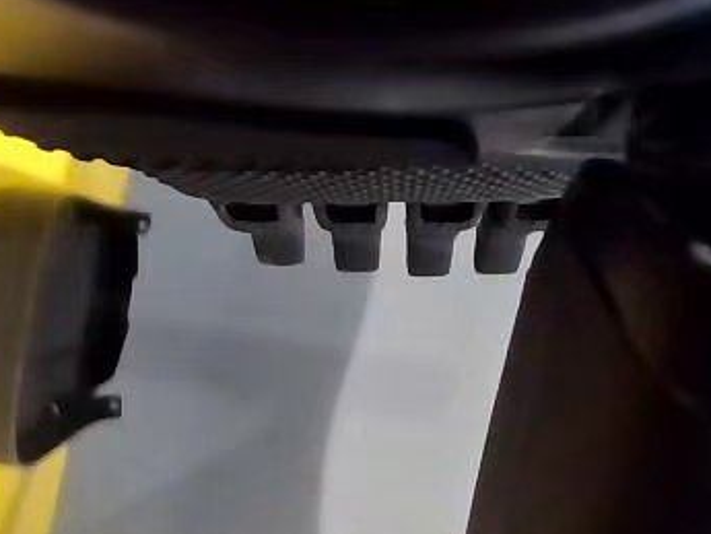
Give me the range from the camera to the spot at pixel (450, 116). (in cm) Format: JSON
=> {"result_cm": 5.6}
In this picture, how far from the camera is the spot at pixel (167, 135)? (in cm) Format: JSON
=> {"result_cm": 6.7}
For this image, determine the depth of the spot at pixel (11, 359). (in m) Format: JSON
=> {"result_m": 0.259}
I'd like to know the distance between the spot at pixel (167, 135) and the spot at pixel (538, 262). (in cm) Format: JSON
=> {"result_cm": 4.0}
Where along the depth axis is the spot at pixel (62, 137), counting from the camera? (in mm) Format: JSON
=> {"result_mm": 70}
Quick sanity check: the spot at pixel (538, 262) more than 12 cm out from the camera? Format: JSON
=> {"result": false}
